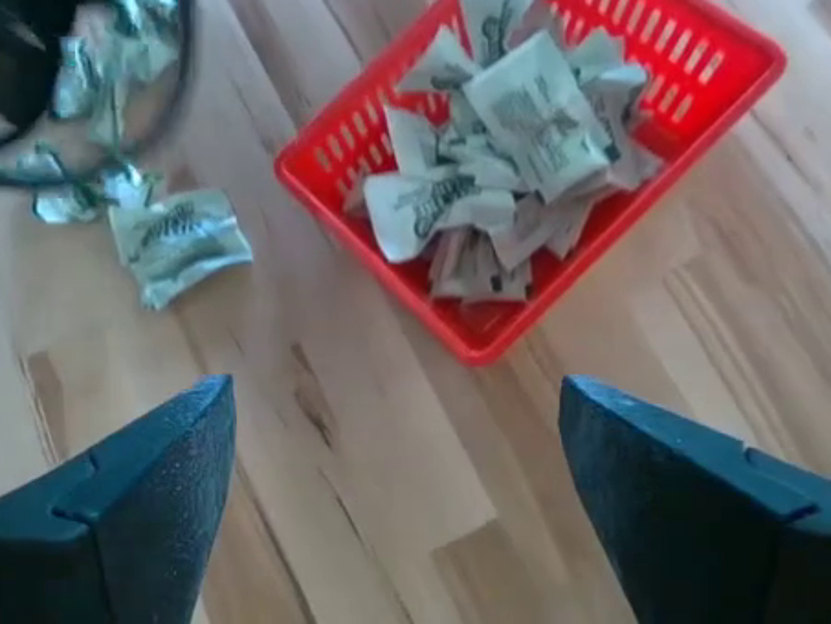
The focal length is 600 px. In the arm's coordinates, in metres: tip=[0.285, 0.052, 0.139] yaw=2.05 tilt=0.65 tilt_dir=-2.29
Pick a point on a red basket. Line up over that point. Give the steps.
Red basket: pixel (712, 63)
Spot straight below the gripper: (474, 421)
Offset right in the image: about 0.097 m
Offset up in the image: about 0.129 m
Image right, in the arm's axes = (cos(yaw), sin(yaw)) = (cos(2.05), sin(2.05)) = (-0.461, 0.887)
Image up, in the arm's axes = (-sin(yaw), cos(yaw)) = (-0.887, -0.461)
Move = offset right * image right + offset up * image up = 0.097 * (-0.461, 0.887) + 0.129 * (-0.887, -0.461) = (-0.159, 0.027) m
Goal = tip + move = (0.285, 0.052) + (-0.159, 0.027) = (0.126, 0.079) m
Length of the move = sqrt((-0.159)^2 + 0.027^2) = 0.161 m
Lined up before the move (within 0.02 m)? 0.161 >= 0.02, so no
